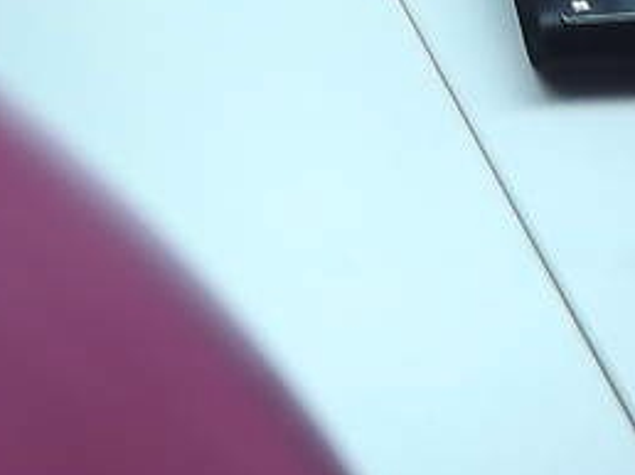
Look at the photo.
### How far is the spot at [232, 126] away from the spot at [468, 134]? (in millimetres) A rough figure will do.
84

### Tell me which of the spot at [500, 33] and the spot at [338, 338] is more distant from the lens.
spot at [500, 33]

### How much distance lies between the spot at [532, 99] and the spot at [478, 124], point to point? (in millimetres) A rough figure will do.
25

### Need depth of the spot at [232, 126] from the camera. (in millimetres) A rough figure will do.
392

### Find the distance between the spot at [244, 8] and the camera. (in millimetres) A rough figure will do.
431

